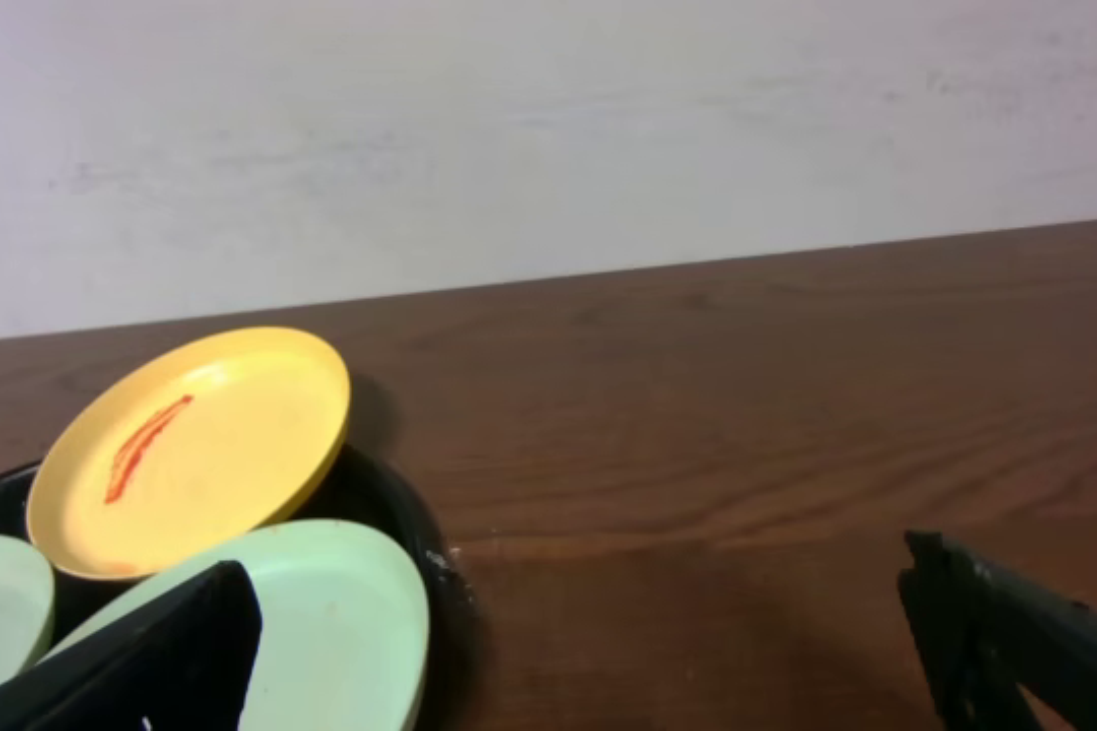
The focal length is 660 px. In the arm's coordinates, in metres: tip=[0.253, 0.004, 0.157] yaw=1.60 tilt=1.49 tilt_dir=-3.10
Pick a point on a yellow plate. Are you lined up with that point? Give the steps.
Yellow plate: at (196, 453)
Going straight down, the gripper lands: below the image
Offset right in the image ≈ -0.239 m
Offset up in the image ≈ 0.250 m
Image right, in the arm's axes = (cos(yaw), sin(yaw)) = (cos(1.60), sin(1.60)) = (-0.029, 1.000)
Image up, in the arm's axes = (-sin(yaw), cos(yaw)) = (-1.000, -0.029)
Move = offset right × image right + offset up × image up = -0.239 × (-0.029, 1.000) + 0.250 × (-1.000, -0.029) = (-0.243, -0.246) m
New position = tip + move = (0.253, 0.004) + (-0.243, -0.246) = (0.010, -0.242) m
Distance to move = √((-0.243)² + (-0.246)²) = 0.346 m
Lined up (within 0.02 m)? 0.346 ≥ 0.02, so no
